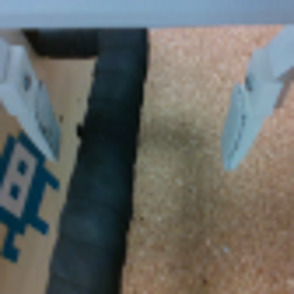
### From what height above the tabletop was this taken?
It's 11.3 in up.

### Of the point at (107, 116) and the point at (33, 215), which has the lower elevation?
The point at (33, 215) is lower.

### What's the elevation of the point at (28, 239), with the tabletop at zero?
Its height is 3.6 in.

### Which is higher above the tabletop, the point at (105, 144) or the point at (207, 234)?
The point at (105, 144) is higher.

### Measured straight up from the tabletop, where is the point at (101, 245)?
Its height is 6.0 in.

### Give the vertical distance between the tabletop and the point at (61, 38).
Its height is 5.8 in.

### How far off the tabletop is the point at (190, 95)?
It's 0.0 in up.

